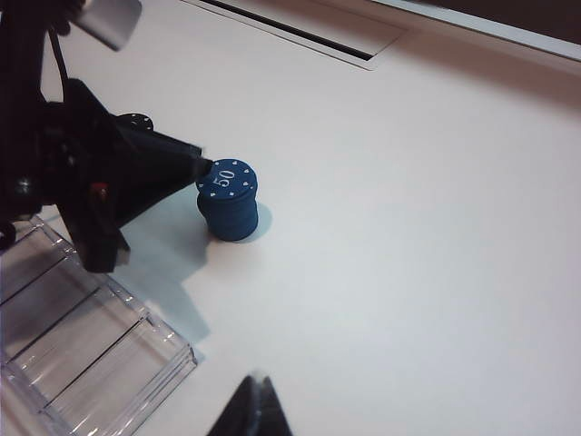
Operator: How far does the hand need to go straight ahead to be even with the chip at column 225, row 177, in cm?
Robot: To be level with the chip at column 225, row 177, the gripper must still advance 18.8 cm.
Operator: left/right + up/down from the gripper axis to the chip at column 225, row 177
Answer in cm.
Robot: To center the chip at column 225, row 177 on the tool axis, the gripper moves 4.2 cm to the left and 4.1 cm down.
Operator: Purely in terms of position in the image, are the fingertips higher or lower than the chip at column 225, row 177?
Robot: The fingertips are lower in the image.
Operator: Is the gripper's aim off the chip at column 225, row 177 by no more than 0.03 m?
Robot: No
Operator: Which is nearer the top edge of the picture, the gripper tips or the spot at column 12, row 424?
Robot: The gripper tips are closer to the top edge than the spot at column 12, row 424.
